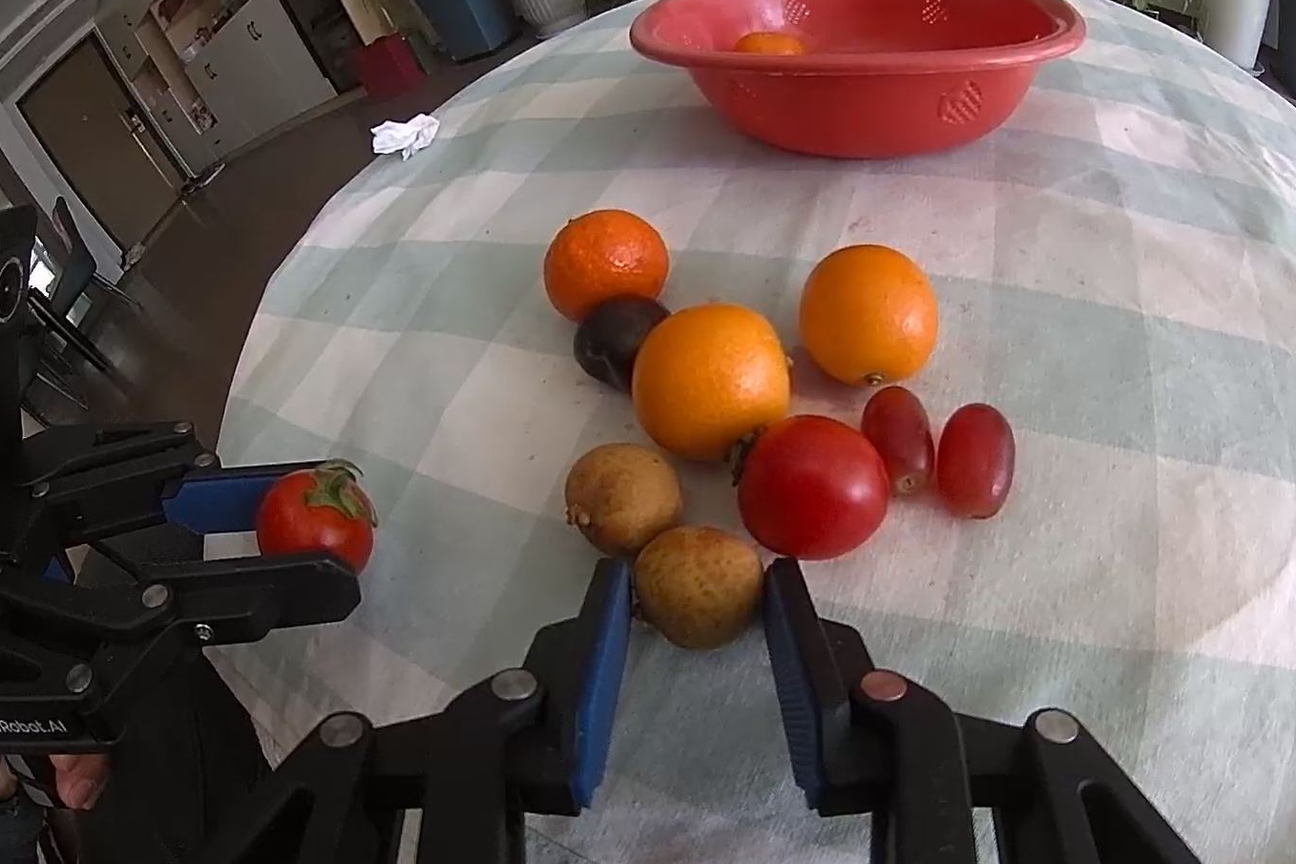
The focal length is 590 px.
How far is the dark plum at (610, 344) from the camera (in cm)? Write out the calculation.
True size: about 2.6 cm
Edge pixels: (594, 378), (635, 296)
Apparent size = sqrt((635 - 594)^2 + (378 - 296)^2) = 92 px
Depth = focal length * true size / apparent size = 590 * 2.6 / 92 = 16.7 cm
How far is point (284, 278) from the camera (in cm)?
28.8
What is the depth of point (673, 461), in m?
0.156
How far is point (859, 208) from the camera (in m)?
0.195
